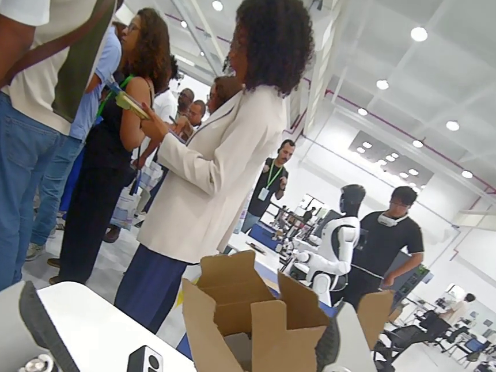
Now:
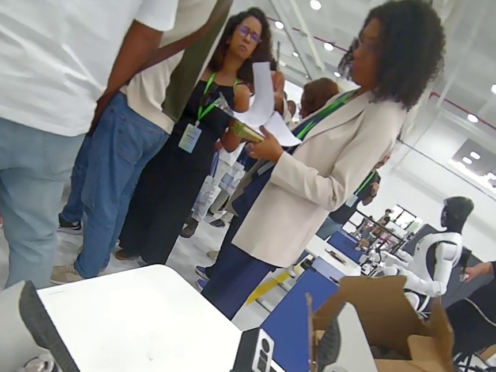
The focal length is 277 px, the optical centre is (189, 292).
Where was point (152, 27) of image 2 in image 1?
[21, 22]
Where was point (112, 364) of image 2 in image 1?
out of view
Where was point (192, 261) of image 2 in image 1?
[118, 267]
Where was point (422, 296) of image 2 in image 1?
[332, 276]
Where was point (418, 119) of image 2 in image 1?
[317, 115]
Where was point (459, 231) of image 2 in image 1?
[356, 215]
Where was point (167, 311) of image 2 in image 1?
[74, 333]
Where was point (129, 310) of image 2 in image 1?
hidden
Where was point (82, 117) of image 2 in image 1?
out of view
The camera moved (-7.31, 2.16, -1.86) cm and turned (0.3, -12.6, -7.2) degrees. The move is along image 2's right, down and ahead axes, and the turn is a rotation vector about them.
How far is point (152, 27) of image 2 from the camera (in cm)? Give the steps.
Same point in image 1: (21, 22)
Lens distortion: too large to triangulate
Depth ≈ 63.3 cm
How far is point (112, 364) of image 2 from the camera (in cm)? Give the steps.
Same point in image 1: out of view, so can't triangulate
Depth ≈ 47.7 cm
